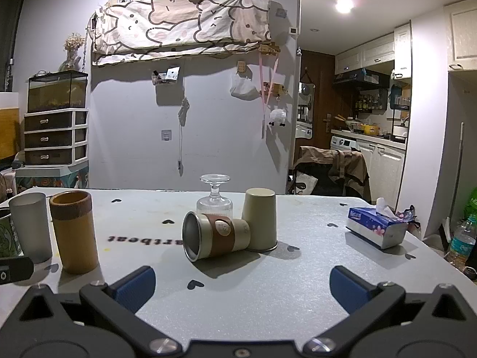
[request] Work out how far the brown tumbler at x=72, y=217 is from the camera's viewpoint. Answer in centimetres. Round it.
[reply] about 33 cm
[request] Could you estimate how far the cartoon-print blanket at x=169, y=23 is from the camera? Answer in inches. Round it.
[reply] about 44 in
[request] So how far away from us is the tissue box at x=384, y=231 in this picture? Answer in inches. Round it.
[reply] about 19 in
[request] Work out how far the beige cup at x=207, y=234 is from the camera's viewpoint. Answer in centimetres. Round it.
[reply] about 41 cm
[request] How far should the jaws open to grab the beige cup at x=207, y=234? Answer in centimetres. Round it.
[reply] about 7 cm
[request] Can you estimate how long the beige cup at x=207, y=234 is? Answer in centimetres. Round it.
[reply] about 12 cm
